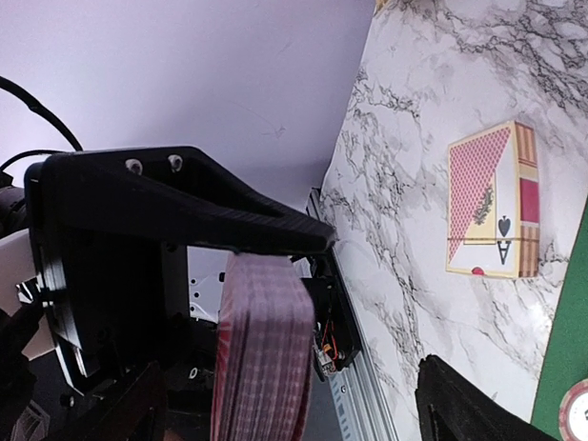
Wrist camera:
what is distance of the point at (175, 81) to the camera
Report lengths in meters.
That's 0.443 meters.
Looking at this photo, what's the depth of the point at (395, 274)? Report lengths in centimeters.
31.0 centimeters or so.
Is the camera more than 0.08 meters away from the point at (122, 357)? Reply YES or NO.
YES.
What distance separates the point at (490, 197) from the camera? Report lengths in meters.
I'd estimate 0.173 meters.
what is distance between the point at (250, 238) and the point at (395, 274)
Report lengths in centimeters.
About 25.7 centimeters apart.
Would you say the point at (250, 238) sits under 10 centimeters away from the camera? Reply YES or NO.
YES.
